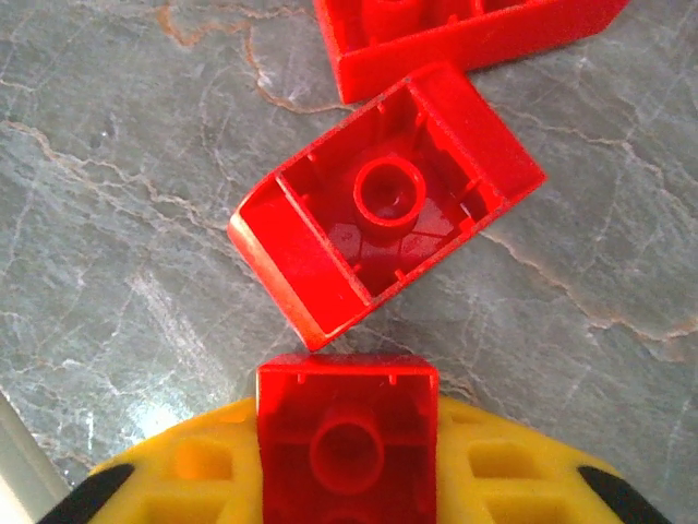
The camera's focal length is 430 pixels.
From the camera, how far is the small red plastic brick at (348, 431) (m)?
0.067 m
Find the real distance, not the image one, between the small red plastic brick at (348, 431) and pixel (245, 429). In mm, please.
20 mm
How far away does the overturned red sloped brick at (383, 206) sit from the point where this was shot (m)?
0.090 m
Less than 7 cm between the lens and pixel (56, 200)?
no
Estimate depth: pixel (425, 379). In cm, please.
6.8 cm
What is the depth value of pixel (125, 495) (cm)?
5.6 cm
